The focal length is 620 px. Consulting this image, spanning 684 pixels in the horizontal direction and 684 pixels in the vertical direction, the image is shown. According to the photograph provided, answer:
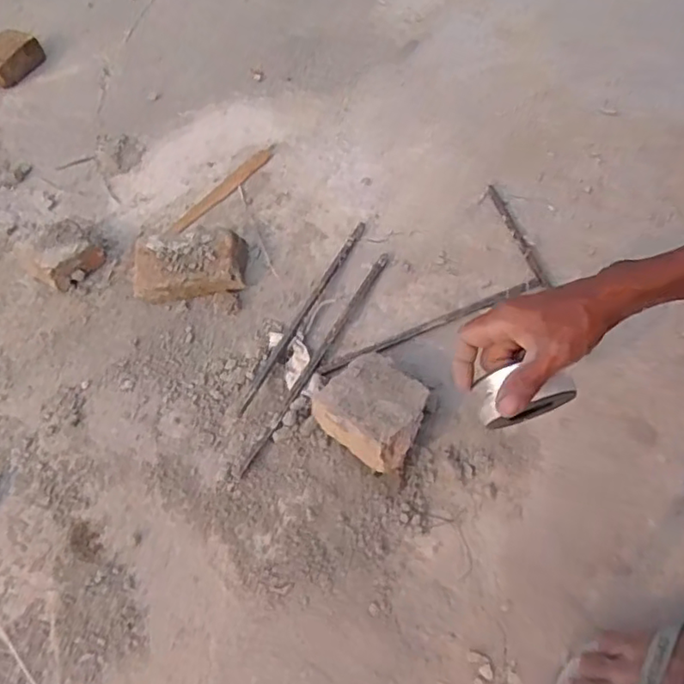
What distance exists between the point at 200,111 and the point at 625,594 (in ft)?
3.066

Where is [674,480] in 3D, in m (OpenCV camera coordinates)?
(0.346, 0.142, 0.649)

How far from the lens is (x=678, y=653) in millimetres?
547

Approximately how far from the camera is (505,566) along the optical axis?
63.5 cm

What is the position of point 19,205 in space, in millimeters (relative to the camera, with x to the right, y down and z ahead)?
(-502, -214, 961)

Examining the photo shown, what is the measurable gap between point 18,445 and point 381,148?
642mm

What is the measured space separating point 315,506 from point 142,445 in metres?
0.218

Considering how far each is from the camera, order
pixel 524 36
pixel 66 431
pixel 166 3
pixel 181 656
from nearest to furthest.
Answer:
1. pixel 181 656
2. pixel 66 431
3. pixel 524 36
4. pixel 166 3

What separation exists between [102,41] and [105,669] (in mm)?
1078

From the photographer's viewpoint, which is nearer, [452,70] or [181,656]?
[181,656]

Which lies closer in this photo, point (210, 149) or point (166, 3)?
point (210, 149)

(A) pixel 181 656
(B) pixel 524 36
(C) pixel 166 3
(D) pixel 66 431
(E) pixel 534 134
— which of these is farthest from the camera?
(C) pixel 166 3

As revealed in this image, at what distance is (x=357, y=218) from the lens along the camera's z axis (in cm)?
87.9

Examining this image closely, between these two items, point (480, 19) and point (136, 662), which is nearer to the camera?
point (136, 662)

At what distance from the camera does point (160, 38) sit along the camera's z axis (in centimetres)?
113.4

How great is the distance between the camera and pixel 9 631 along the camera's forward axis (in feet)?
2.148

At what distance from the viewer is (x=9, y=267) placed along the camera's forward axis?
2.942 ft

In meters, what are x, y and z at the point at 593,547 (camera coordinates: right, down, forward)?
(0.252, 0.203, 0.634)

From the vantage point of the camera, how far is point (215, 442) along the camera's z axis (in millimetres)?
735

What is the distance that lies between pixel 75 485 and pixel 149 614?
0.558ft

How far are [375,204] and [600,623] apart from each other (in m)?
0.582

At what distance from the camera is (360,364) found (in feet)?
2.332

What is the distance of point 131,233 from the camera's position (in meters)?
0.913
